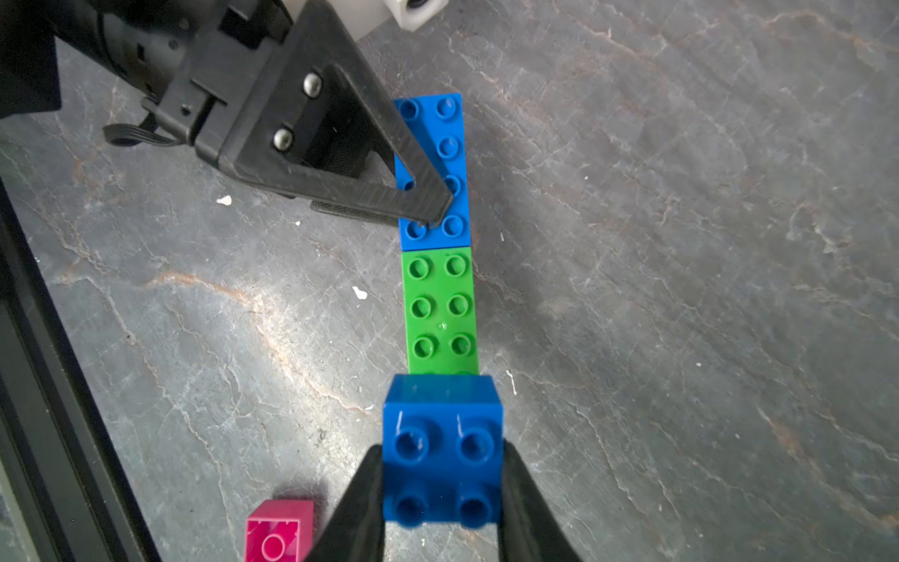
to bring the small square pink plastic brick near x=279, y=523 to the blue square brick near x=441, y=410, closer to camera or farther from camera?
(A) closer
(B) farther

A

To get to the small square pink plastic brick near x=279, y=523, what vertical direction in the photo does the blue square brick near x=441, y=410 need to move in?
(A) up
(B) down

B

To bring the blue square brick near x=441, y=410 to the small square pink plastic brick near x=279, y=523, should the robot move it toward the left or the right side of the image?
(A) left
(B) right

A

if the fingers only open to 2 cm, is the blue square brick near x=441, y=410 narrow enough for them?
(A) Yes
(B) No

B

